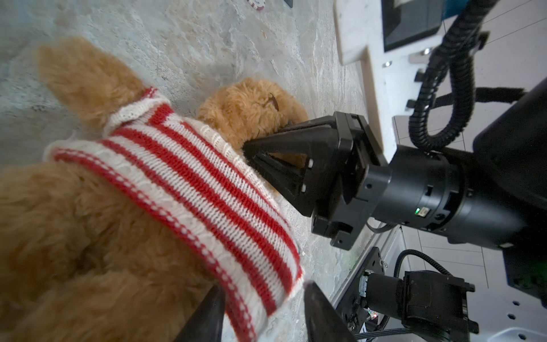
Question: As the camera sees it, are both 'the gripper isn't left of the teddy bear' and 'the teddy bear isn't right of the gripper' true?
Answer: Yes.

Question: Which side of the teddy bear would you tap to send it toward the middle of the picture, right or left?
Answer: Left.

Question: To get the striped sweater seen at x=160, y=154 out of the picture by the shortest sideways route, do I slide it left or right?
Answer: Left.

